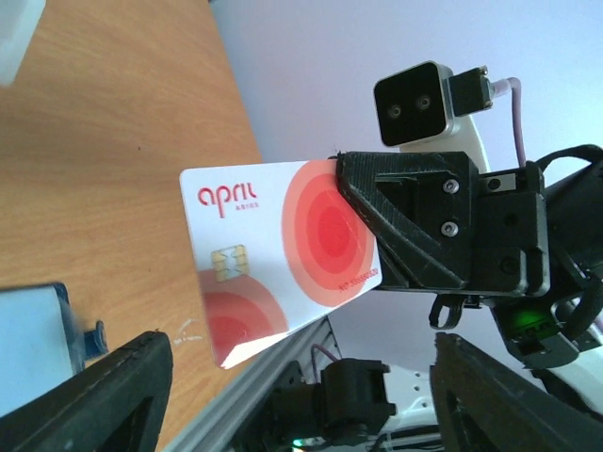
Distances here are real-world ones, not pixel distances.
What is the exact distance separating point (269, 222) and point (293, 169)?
0.021m

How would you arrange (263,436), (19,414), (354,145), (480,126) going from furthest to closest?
(354,145) > (480,126) > (263,436) > (19,414)

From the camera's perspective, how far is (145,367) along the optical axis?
0.259 ft

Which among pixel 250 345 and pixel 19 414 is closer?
pixel 19 414

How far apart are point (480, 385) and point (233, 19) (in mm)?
871

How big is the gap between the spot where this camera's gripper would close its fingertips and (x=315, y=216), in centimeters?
4.8

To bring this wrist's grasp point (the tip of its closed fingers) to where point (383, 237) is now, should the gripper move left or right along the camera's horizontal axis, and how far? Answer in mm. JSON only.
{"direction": "right", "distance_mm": 34}

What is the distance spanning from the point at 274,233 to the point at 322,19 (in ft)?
2.408

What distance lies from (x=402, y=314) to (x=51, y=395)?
28.67 inches

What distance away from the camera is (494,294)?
0.529 ft

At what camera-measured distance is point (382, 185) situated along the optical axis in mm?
181

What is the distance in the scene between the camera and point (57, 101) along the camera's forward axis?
1.078 feet

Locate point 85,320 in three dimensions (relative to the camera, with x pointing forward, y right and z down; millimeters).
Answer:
(286, -167, 76)

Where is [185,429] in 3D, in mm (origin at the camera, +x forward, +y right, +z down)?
(343, -106, 194)

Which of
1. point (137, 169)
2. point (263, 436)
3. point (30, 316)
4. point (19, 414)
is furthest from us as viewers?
point (263, 436)

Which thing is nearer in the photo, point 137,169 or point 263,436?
point 137,169

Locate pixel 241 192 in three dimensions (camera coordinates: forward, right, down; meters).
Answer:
(0.105, -0.016, -0.009)

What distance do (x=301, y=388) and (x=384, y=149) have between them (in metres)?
0.450

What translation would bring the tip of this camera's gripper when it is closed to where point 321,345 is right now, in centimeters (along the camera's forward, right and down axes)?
(61.3, 4.4, 20.1)

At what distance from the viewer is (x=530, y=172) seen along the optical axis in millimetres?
176

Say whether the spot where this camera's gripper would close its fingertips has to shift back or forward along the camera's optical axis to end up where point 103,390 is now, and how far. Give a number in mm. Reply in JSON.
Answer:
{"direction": "back", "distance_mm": 30}

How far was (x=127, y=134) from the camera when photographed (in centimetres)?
40.0

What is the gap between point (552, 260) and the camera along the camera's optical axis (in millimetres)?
227

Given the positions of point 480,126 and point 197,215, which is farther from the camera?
point 480,126

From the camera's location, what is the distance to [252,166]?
108 mm

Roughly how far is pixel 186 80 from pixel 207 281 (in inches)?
21.14

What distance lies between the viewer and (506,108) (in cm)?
62.8
